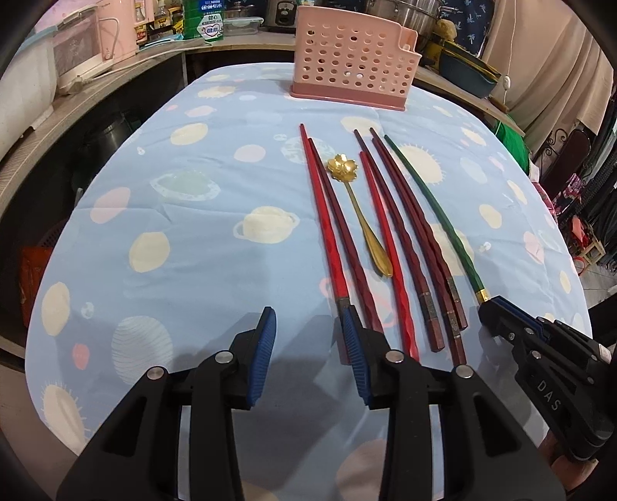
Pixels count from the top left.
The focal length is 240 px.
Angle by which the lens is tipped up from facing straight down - 32 deg
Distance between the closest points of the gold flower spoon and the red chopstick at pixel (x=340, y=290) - 12 millimeters
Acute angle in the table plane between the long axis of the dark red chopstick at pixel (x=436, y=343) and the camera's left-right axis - 75 deg
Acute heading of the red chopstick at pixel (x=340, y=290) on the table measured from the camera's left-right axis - 80 deg
